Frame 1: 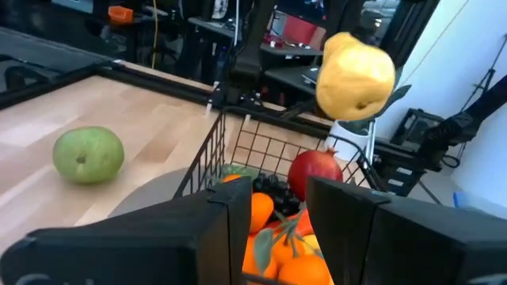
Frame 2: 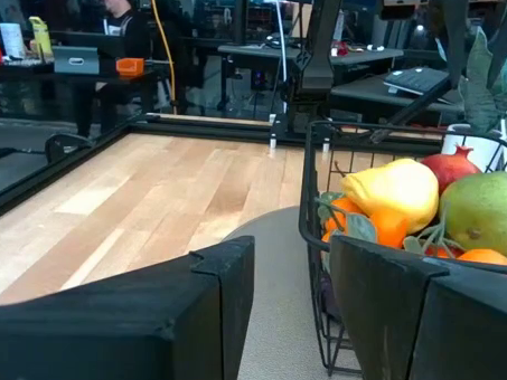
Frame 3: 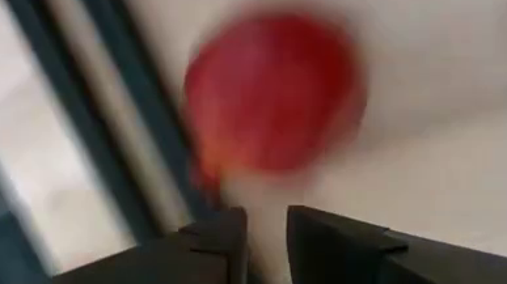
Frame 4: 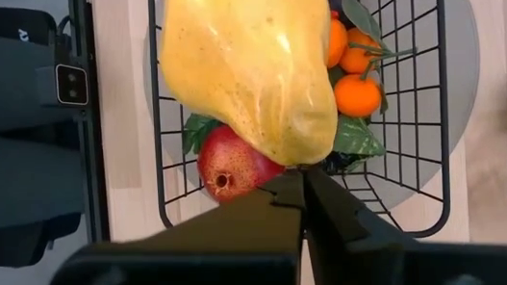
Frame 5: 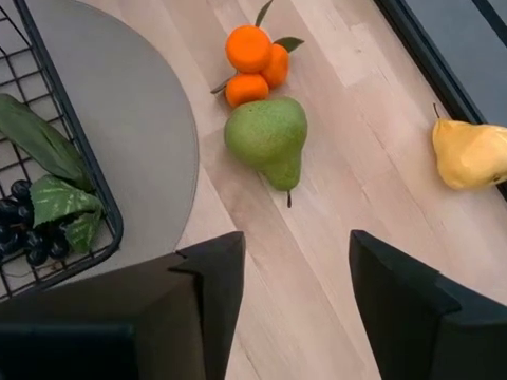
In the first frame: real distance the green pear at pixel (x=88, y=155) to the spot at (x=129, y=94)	352 mm
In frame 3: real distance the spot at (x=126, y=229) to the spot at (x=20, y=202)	125 mm
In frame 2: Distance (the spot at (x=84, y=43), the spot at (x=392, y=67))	1629 mm
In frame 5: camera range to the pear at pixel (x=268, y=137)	303 mm
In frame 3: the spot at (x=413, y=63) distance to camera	205 mm
